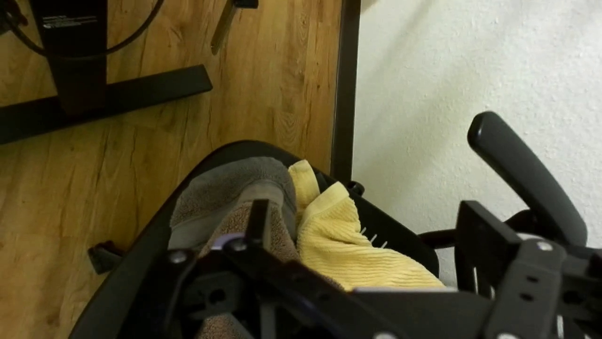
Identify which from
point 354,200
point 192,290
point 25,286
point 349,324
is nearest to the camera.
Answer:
point 349,324

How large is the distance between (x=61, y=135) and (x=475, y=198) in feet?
3.119

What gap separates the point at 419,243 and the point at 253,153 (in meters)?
0.313

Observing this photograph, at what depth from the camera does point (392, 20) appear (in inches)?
44.72

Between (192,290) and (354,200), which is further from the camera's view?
(354,200)

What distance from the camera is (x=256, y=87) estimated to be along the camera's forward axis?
1.122 m

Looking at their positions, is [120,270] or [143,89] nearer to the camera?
[120,270]

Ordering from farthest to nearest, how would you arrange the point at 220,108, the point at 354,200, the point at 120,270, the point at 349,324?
the point at 220,108
the point at 354,200
the point at 120,270
the point at 349,324

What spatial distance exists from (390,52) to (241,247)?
1.119m

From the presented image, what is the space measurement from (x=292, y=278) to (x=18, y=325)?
0.918 m

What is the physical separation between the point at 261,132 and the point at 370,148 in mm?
354

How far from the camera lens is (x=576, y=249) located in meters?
0.391

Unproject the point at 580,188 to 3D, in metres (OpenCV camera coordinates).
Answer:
(0.443, 0.026, 0.547)

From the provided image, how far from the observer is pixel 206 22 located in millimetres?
1056

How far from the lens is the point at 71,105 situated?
2.297 ft

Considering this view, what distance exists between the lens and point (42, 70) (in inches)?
32.19

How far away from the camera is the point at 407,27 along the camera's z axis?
1056 millimetres

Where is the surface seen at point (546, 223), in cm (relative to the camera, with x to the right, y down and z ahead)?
(29.2, 6.2, 41.1)

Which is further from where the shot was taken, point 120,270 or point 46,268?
point 46,268

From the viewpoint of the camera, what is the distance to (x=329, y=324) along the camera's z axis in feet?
0.244

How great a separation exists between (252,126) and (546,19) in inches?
30.50

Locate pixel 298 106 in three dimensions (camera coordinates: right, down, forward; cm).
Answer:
(-1.0, -22.7, 121.0)

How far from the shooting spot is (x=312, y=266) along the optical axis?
48.5 cm
